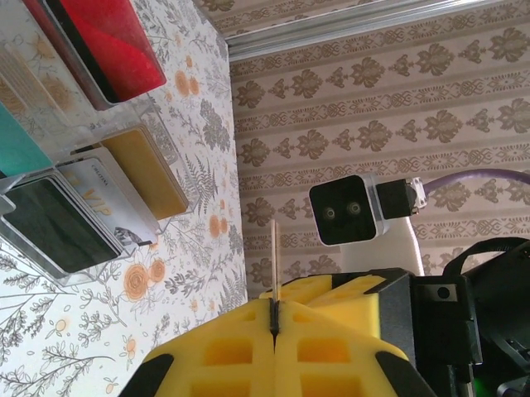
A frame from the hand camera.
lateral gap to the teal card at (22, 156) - Left by 157 millimeters.
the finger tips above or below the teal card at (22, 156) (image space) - Below.
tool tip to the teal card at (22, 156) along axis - 124 millimeters.
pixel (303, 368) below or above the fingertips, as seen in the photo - Below.
